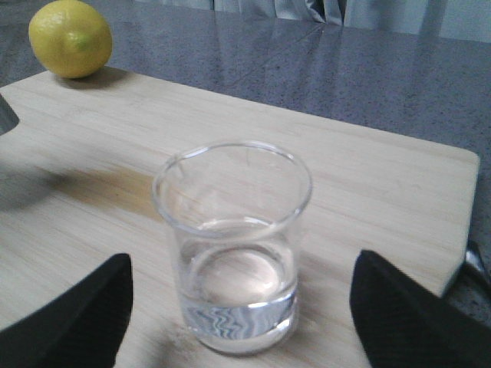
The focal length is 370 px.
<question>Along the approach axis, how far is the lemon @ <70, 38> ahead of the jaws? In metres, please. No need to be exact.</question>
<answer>0.22 m</answer>
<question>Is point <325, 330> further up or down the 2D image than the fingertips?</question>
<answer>down</answer>
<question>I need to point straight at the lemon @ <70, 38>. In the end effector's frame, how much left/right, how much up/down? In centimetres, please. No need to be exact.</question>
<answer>14 cm to the left and 7 cm up</answer>
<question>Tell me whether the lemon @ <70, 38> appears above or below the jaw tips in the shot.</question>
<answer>above</answer>
